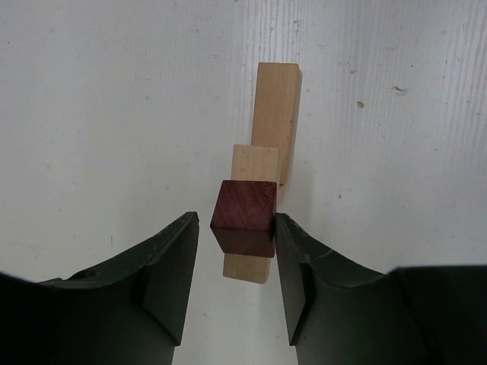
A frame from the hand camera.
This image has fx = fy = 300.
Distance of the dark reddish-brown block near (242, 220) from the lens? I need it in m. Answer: 0.142m.
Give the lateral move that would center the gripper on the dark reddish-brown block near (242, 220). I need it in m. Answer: 0.004m right.
